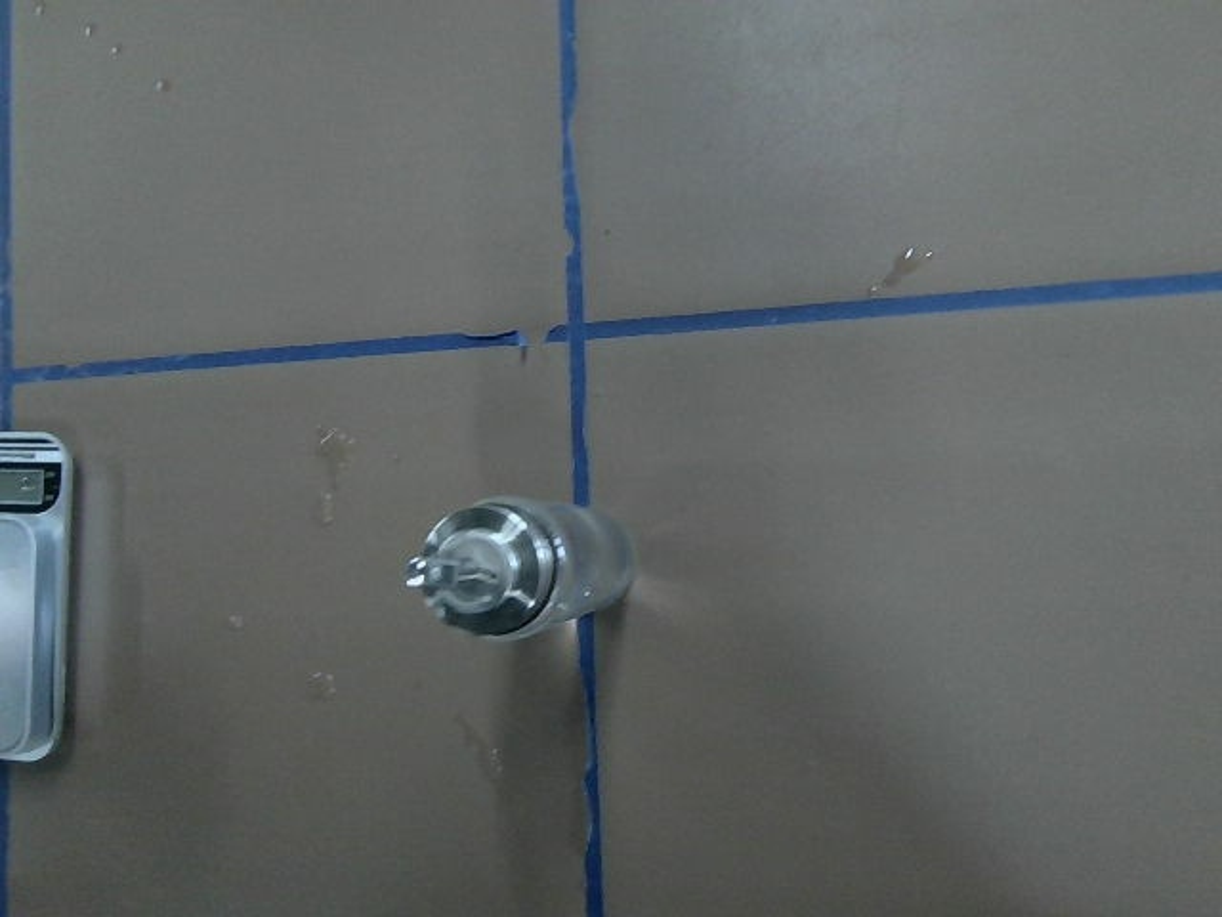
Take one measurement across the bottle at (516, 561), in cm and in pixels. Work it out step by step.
Physical span ~ 5.7 cm
Edges: (493, 498), (542, 629)
Span in the image = sqrt((542 - 493)**2 + (629 - 498)**2) = 140 px
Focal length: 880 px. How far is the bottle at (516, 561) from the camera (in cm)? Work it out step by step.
Depth = focal length * physical span / span in the image = 880 * 5.7 / 140 = 35.8 cm
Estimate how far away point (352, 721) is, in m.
0.527
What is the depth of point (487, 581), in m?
0.338
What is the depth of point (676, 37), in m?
0.513
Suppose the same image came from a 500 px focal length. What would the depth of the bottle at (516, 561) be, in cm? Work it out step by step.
Depth = focal length * physical span / span in the image = 500 * 5.7 / 140 = 20.4 cm
